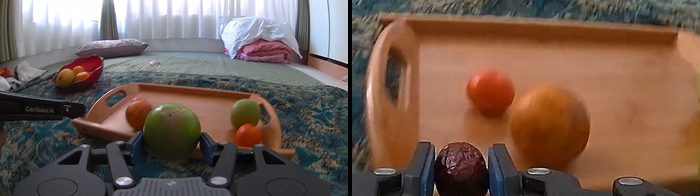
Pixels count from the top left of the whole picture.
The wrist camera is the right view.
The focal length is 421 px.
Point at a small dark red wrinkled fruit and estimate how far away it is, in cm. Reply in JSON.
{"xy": [460, 174], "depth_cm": 12.9}
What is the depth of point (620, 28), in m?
0.464
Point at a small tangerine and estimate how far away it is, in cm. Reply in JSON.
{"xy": [490, 91], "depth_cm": 30.8}
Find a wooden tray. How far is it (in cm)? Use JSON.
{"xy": [578, 40], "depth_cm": 45.6}
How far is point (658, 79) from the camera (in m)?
0.388
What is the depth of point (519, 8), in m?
0.550
